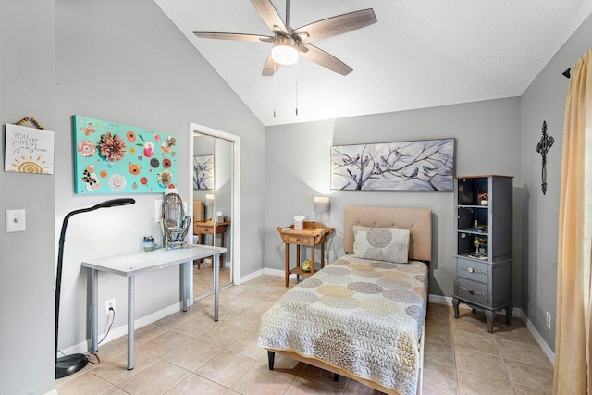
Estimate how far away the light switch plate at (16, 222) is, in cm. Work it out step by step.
Opposite edges: (15, 209), (15, 232)
Physical span ≈ 13.4 cm
Span in the image = 232 − 209 = 23 px
Focal length ≈ 280 px
Depth = focal length × physical span ÷ span in the image = 280 × 13.4 ÷ 23 = 163.1 cm
